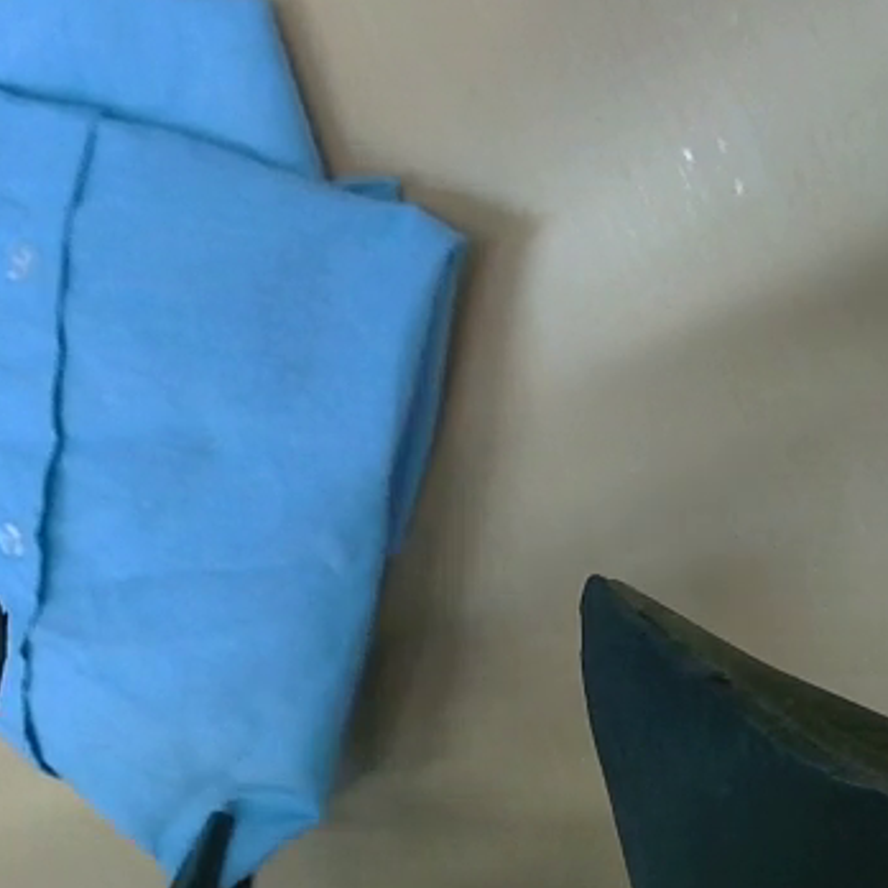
Where's the blue cloth at pixel (x=128, y=358) relative to the claw, left or right?
(A) left
(B) right
Answer: A
How far ahead of the fingertips is the blue cloth at pixel (x=128, y=358), measured along the gripper's pointing direction?
(A) 59 mm
(B) 228 mm
(C) 117 mm
(D) 447 mm
Answer: C
